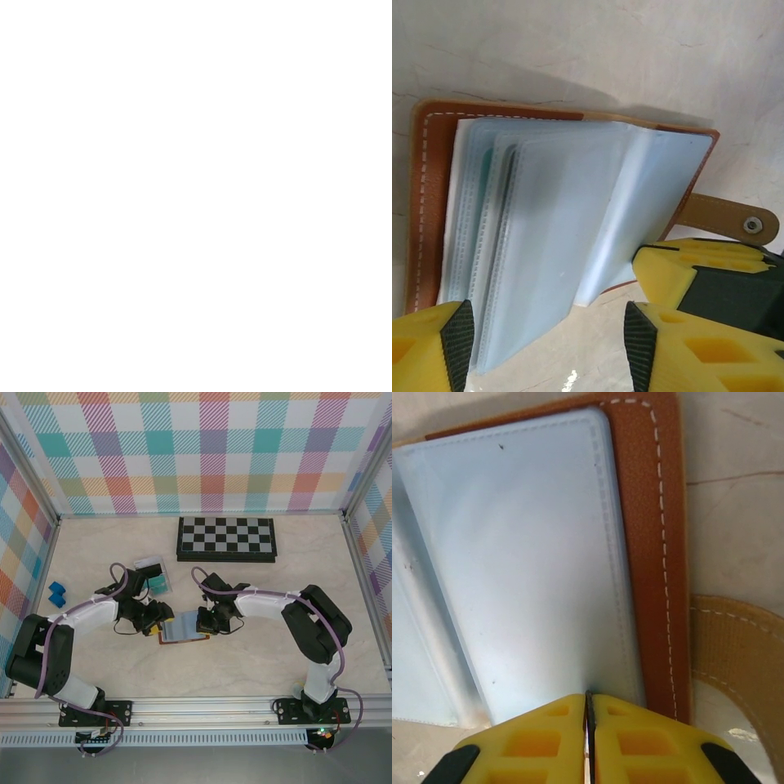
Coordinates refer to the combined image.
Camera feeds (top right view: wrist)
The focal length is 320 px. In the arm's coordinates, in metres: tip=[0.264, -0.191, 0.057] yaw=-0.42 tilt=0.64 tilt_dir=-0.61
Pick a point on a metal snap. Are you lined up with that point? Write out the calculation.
Metal snap: pixel (753, 224)
Where the gripper would land if it went straight down: (510, 273)
Gap right in the image: about 0.140 m
Gap up in the image: about -0.028 m, after correcting for the viewing angle (in raw pixels, the point is above the landing spot)
Image right, in the arm's axes = (cos(yaw), sin(yaw)) = (cos(-0.42), sin(-0.42)) = (0.913, -0.408)
Image up, in the arm's axes = (-sin(yaw), cos(yaw)) = (0.408, 0.913)
Move = gap right * image right + gap up * image up = 0.140 * (0.913, -0.408) + (-0.028) * (0.408, 0.913) = (0.116, -0.083) m
Goal = tip + move = (0.264, -0.191) + (0.116, -0.083) = (0.380, -0.274) m
Distance to move = sqrt(0.116^2 + (-0.083)^2) = 0.143 m
Lined up (within 0.02 m)? 0.143 >= 0.02, so no
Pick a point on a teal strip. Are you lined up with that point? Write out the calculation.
Teal strip: pixel (487, 167)
Where the gripper would land if it went straight down: (510, 273)
Gap right in the image: about -0.001 m
Gap up in the image: about 0.038 m
Image right, in the arm's axes = (cos(yaw), sin(yaw)) = (cos(-0.42), sin(-0.42)) = (0.913, -0.408)
Image up, in the arm's axes = (-sin(yaw), cos(yaw)) = (0.408, 0.913)
Move = gap right * image right + gap up * image up = -0.001 * (0.913, -0.408) + 0.038 * (0.408, 0.913) = (0.015, 0.035) m
Goal = tip + move = (0.264, -0.191) + (0.015, 0.035) = (0.279, -0.156) m
Distance to move = sqrt(0.015^2 + 0.035^2) = 0.038 m
Lined up (within 0.02 m)? 0.038 >= 0.02, so no
